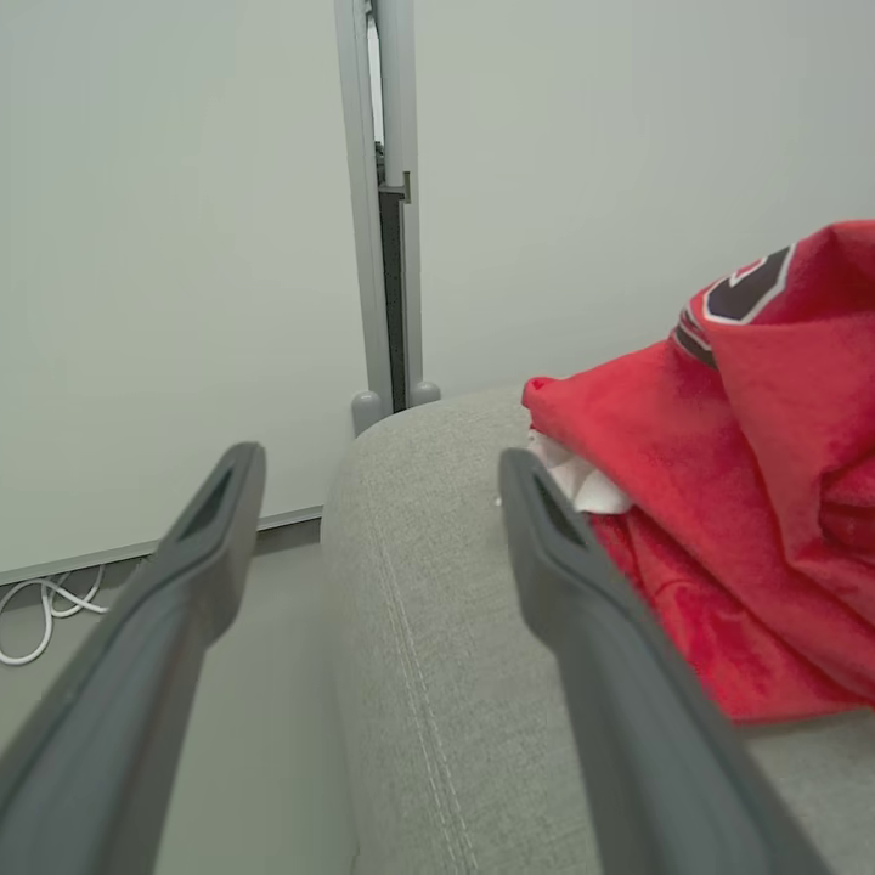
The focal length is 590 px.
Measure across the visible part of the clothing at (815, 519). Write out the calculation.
Actual size ≈ 16.0 cm
Opposite edges: (814, 234), (817, 714)
Size in pixels = √((817 − 814)² + (714 − 234)²) = 480 px
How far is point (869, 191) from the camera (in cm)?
78.3
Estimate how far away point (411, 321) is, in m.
0.730
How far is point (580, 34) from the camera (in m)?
0.610
